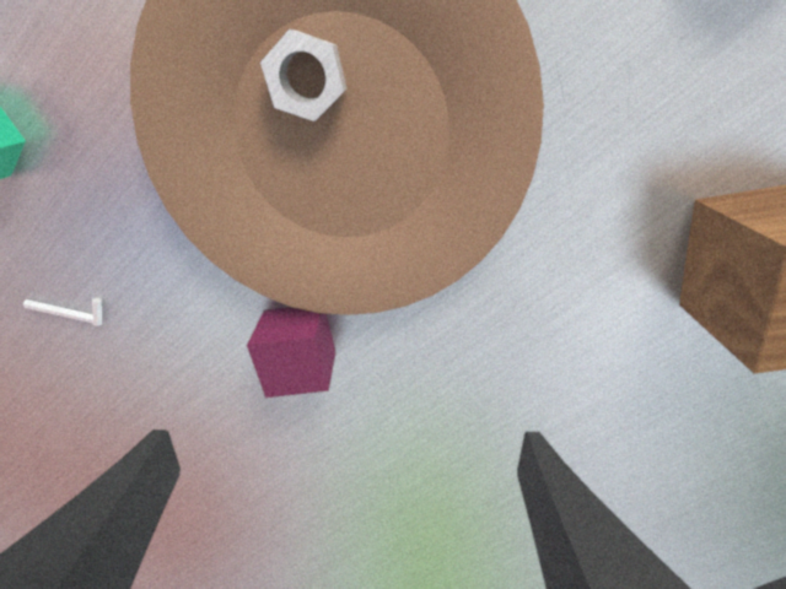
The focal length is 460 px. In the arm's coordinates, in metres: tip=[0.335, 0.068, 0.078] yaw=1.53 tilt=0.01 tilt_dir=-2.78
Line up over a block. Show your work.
Block: pixel (292, 351)
Spot straight below the gripper: (369, 263)
Offset right in the picture ≈ -0.033 m
Offset up in the picture ≈ -0.033 m
Picture right, in the arm's axes = (cos(yaw), sin(yaw)) = (cos(1.53), sin(1.53)) = (0.041, 0.999)
Picture up, in the arm's axes = (-sin(yaw), cos(yaw)) = (-0.999, 0.041)
Move = offset right × picture right + offset up × picture up = -0.033 × (0.041, 0.999) + (-0.033) × (-0.999, 0.041) = (0.032, -0.034) m
New position = tip + move = (0.335, 0.068) + (0.032, -0.034) = (0.367, 0.034) m
Distance to move = √(0.032² + (-0.034)²) = 0.047 m
Lined up to begin with (within 0.02 m)? 0.047 ≥ 0.02, so no
